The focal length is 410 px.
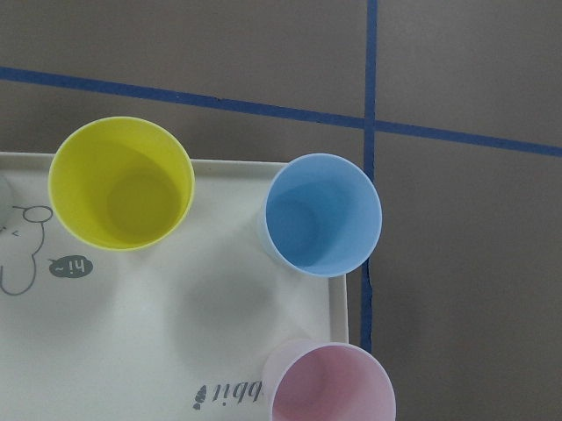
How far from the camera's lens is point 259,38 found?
35.0 centimetres

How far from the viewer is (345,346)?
240 millimetres

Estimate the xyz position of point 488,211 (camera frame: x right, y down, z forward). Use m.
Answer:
(0.190, -0.001, 0.375)

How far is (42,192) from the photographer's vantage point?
0.293m

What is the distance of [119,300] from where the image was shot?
29.4cm

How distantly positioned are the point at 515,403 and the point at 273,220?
265mm

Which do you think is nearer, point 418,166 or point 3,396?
point 3,396

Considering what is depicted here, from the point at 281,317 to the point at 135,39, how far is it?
0.816 feet

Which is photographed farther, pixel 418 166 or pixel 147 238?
pixel 418 166

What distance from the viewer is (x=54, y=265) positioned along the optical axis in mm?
288

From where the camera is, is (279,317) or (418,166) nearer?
(279,317)

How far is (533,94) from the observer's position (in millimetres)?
407

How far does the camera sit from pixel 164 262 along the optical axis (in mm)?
304

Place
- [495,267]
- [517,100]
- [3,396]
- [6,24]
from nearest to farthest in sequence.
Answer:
[3,396], [6,24], [495,267], [517,100]

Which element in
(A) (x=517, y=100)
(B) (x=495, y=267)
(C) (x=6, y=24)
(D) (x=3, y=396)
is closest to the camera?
(D) (x=3, y=396)

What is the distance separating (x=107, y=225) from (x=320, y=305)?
0.560 ft

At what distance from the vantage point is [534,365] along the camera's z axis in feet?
1.187

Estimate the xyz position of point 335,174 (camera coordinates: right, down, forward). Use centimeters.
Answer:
(3.6, -2.6, 27.3)

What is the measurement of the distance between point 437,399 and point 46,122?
378 millimetres

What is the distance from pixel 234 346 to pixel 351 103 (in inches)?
8.92

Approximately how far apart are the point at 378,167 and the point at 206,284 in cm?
17.6

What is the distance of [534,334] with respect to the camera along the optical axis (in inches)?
14.42

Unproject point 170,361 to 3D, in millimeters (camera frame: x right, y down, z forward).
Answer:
(-80, 108, 295)
